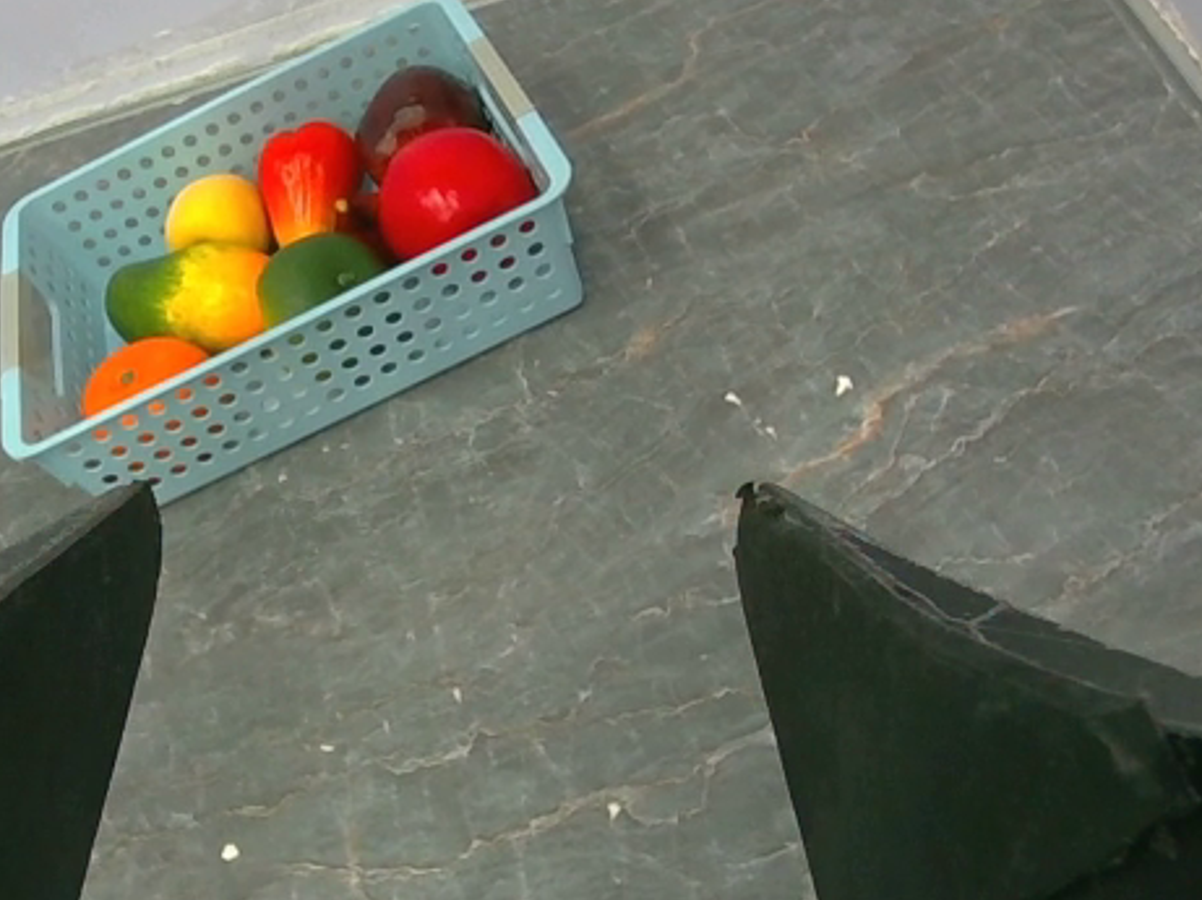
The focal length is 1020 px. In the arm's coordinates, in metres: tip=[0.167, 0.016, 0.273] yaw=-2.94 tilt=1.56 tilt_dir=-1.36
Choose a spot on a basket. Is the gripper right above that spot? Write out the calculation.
Basket: pixel (494, 285)
Going straight down, the gripper lands at: (713, 885)
Error right in the image: about -0.058 m
Error up in the image: about 0.258 m
Image right, in the arm's axes = (cos(yaw), sin(yaw)) = (cos(-2.94), sin(-2.94)) = (-0.980, -0.200)
Image up, in the arm's axes = (-sin(yaw), cos(yaw)) = (0.200, -0.980)
Move = error right * image right + error up * image up = -0.058 * (-0.980, -0.200) + 0.258 * (0.200, -0.980) = (0.108, -0.241) m
New position = tip + move = (0.167, 0.016) + (0.108, -0.241) = (0.275, -0.225) m
Length of the move = sqrt(0.108^2 + (-0.241)^2) = 0.264 m
Lined up (within 0.02 m)? 0.264 >= 0.02, so no
